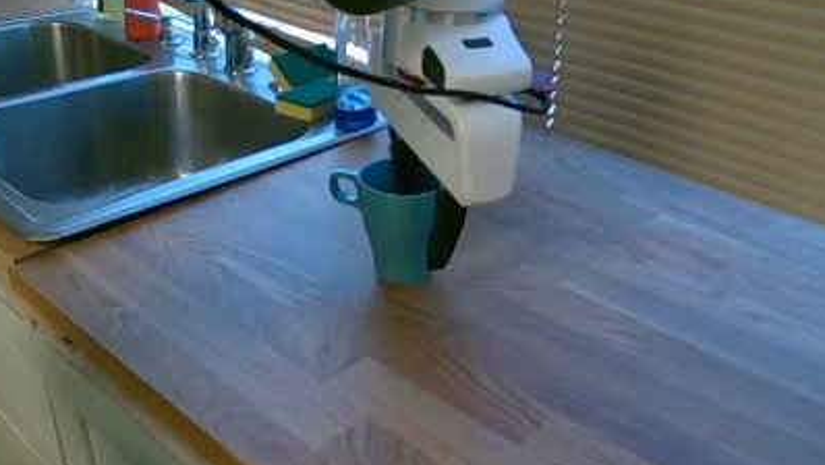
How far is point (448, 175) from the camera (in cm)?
58.9
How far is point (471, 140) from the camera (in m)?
0.546
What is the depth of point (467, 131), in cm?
54.3
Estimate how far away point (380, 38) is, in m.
0.672
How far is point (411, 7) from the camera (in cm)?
55.5
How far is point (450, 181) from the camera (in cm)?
58.7
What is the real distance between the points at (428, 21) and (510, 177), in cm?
12.0
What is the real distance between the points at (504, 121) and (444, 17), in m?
0.081
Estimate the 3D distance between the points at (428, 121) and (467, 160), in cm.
7.2
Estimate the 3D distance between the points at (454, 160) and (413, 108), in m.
0.079
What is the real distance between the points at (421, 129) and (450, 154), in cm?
5.2
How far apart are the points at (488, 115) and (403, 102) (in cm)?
12.0
